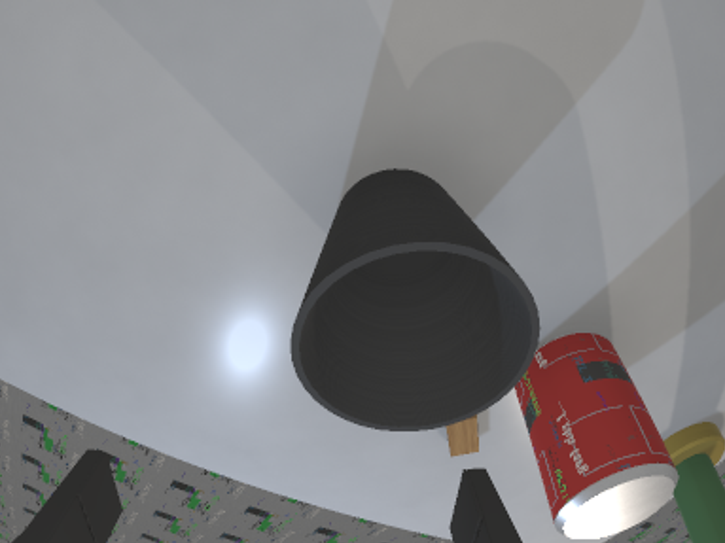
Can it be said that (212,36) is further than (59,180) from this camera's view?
No

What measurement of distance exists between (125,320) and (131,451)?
1647mm

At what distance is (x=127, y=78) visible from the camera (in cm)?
19.4

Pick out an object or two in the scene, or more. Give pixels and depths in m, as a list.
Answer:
- cup [411, 311]: 0.233 m
- can [593, 437]: 0.218 m
- block [462, 437]: 0.318 m

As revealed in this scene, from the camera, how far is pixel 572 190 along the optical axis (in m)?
0.232

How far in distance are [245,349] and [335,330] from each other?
104 mm

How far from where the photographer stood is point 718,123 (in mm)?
208

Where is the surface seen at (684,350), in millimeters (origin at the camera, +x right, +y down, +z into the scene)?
(239, 54, 299)

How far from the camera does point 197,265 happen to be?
25.2 centimetres

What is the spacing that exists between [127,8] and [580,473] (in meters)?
0.307

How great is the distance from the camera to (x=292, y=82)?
0.201m

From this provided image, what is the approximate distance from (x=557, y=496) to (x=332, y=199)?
0.628 ft

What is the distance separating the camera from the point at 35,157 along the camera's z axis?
0.210m

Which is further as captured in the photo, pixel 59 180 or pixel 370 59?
pixel 59 180

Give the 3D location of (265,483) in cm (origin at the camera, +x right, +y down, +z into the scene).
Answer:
(-7.9, 17.6, 36.9)

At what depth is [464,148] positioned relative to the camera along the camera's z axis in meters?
0.220

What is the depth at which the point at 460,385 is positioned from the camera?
19.3cm
